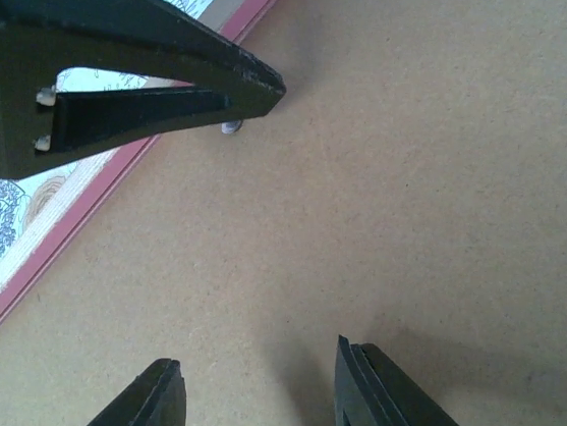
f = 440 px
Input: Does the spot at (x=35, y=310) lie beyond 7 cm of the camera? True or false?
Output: true
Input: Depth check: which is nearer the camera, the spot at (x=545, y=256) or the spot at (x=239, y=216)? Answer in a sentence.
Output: Of the two, the spot at (x=545, y=256) and the spot at (x=239, y=216), the one nearest the camera is the spot at (x=545, y=256).
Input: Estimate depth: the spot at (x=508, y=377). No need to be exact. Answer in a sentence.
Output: In camera coordinates, the spot at (x=508, y=377) has a depth of 9 cm.
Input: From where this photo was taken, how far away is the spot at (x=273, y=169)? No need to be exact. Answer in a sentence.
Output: Measured from the camera, the spot at (x=273, y=169) is 13 cm away.
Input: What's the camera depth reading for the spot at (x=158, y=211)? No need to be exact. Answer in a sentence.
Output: The z-distance from the camera to the spot at (x=158, y=211) is 15 cm.
